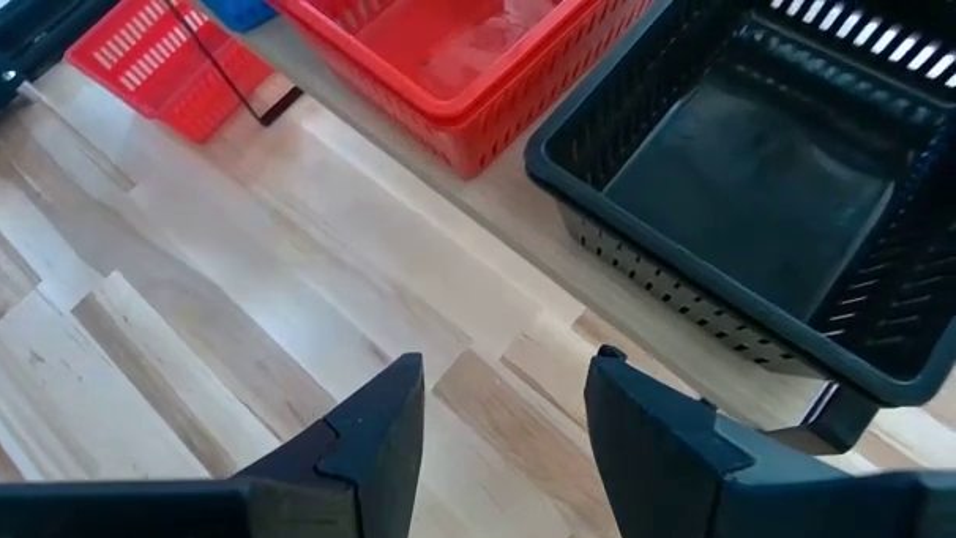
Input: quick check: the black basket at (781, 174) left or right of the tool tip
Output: right
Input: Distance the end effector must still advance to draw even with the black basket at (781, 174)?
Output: about 9.7 centimeters
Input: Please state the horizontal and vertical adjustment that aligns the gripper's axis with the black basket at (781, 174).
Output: 11.0 centimeters right, 2.8 centimeters up
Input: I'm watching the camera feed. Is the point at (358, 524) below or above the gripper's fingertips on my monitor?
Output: below
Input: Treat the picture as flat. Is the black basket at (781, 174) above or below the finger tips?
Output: above
